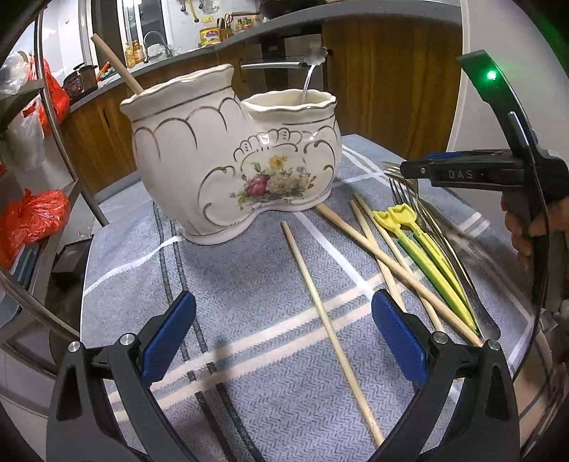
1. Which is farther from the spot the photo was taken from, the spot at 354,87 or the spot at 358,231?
The spot at 354,87.
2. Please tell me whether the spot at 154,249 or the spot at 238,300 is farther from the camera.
The spot at 154,249.
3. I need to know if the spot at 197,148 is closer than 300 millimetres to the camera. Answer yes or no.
Yes.
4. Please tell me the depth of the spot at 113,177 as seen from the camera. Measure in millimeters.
Approx. 1190 millimetres.
